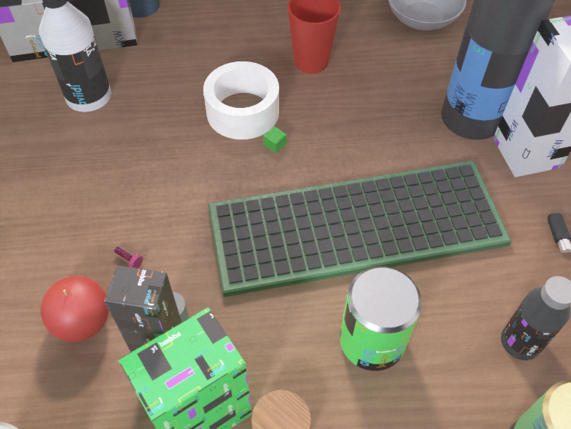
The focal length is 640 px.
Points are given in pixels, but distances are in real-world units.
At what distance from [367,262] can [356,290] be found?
0.133 m

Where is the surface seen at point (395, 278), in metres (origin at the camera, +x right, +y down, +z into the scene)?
(0.111, 0.065, 0.651)

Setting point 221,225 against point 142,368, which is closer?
point 142,368

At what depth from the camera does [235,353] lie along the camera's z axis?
1.849 feet

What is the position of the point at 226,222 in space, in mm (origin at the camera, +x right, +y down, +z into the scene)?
(-73, 9, 800)

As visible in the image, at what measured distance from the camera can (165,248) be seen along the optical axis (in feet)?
2.617

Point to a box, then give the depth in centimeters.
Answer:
[190,377], 55.2 centimeters

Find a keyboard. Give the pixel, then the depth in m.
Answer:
[353,227], 0.796 m

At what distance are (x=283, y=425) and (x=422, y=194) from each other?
34.8 cm

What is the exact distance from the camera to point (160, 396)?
1.779 ft

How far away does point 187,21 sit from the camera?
40.71 inches

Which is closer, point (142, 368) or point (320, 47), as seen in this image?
point (142, 368)

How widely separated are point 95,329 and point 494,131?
22.99 inches

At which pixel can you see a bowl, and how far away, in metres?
(427, 12), 1.043 metres

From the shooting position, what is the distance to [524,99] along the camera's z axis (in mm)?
798

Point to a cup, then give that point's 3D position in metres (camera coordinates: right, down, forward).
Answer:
(312,35), at (0.038, -0.249, 0.898)

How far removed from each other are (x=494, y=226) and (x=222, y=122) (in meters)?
0.381

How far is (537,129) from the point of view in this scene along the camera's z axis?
783 mm

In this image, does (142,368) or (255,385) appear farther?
(255,385)

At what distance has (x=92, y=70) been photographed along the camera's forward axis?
87.5 cm

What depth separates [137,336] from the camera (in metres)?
0.612
